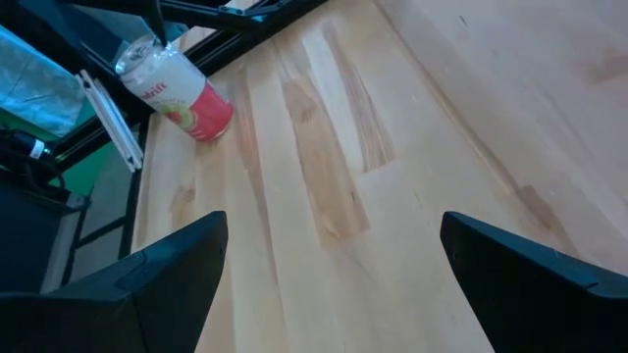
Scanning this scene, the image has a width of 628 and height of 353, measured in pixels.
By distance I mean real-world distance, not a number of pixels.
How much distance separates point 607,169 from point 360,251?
6.52 inches

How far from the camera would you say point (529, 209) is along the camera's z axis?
205 mm

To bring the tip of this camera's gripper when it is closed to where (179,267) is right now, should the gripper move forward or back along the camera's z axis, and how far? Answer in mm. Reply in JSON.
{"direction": "back", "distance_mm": 35}

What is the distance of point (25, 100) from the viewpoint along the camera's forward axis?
2208mm

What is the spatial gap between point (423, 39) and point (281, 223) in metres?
0.230

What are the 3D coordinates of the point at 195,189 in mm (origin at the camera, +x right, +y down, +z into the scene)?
(-136, 17, 373)

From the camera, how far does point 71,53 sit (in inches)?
16.30

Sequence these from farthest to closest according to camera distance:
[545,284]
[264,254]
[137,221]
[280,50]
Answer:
[280,50] → [137,221] → [264,254] → [545,284]

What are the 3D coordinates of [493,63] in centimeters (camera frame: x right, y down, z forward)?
(15.3, -9.5, 26.9)

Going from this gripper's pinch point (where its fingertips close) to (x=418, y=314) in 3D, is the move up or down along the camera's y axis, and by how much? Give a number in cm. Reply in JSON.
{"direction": "down", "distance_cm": 7.1}

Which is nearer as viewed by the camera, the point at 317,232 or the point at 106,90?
the point at 317,232

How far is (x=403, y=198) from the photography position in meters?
0.249

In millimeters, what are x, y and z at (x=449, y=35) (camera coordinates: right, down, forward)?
(132, -134, 306)

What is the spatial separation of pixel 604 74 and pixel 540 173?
0.292 ft

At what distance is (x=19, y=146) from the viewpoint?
53.1 centimetres

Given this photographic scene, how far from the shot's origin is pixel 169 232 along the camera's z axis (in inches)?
14.08

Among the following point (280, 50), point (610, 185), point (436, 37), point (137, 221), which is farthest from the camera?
point (280, 50)

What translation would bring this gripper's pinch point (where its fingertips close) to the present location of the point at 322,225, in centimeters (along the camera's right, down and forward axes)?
(-0.2, 2.4, 16.2)

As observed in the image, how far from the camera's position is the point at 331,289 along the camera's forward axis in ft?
0.788

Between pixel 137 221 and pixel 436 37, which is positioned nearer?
pixel 436 37

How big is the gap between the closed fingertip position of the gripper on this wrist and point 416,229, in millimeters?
141

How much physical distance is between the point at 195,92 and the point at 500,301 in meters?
0.342

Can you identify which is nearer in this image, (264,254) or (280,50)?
(264,254)

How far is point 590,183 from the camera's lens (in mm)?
196

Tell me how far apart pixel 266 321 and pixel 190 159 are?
0.236 m

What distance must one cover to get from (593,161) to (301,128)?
0.238 m

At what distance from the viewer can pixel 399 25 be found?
347 mm
